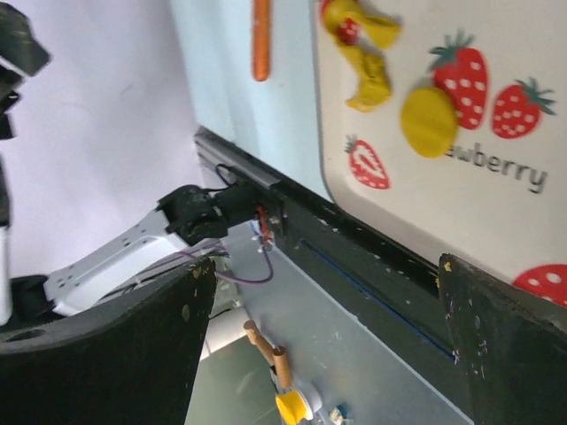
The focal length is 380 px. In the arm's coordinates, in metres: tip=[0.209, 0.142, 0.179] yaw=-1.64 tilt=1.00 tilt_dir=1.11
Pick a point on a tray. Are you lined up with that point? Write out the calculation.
Tray: pixel (565, 204)
Spot straight below the gripper: (550, 162)
Gap right in the picture ≈ 0.016 m
Gap up in the picture ≈ -0.022 m
Picture right, in the arm's axes = (cos(yaw), sin(yaw)) = (cos(-1.64), sin(-1.64)) = (-0.069, -0.998)
Picture up, in the arm's axes = (-sin(yaw), cos(yaw)) = (0.998, -0.069)
Move = gap right * picture right + gap up * picture up = 0.016 * (-0.069, -0.998) + (-0.022) * (0.998, -0.069) = (-0.023, -0.014) m
New position = tip + move = (0.209, 0.142) + (-0.023, -0.014) = (0.186, 0.128) m
Length of the move = sqrt((-0.023)^2 + (-0.014)^2) = 0.027 m
Lined up (within 0.02 m)? 0.027 >= 0.02, so no
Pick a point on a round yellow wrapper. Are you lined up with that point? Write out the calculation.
Round yellow wrapper: pixel (427, 115)
Spot straight below the gripper: (550, 162)
Gap right in the picture ≈ -0.095 m
Gap up in the picture ≈ 0.005 m
Picture right, in the arm's axes = (cos(yaw), sin(yaw)) = (cos(-1.64), sin(-1.64)) = (-0.069, -0.998)
Picture up, in the arm's axes = (-sin(yaw), cos(yaw)) = (0.998, -0.069)
Move = gap right * picture right + gap up * picture up = -0.095 * (-0.069, -0.998) + 0.005 * (0.998, -0.069) = (0.012, 0.094) m
New position = tip + move = (0.209, 0.142) + (0.012, 0.094) = (0.221, 0.236) m
Length of the move = sqrt(0.012^2 + 0.094^2) = 0.095 m
Lined up (within 0.02 m)? 0.095 >= 0.02, so no
